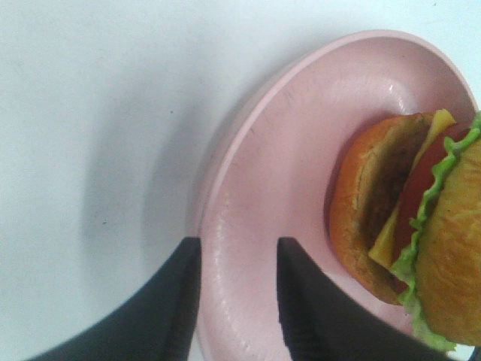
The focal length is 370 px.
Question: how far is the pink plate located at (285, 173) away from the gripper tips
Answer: 7.4 cm

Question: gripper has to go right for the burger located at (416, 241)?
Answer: Yes

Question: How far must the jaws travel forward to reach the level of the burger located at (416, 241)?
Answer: 2.8 cm

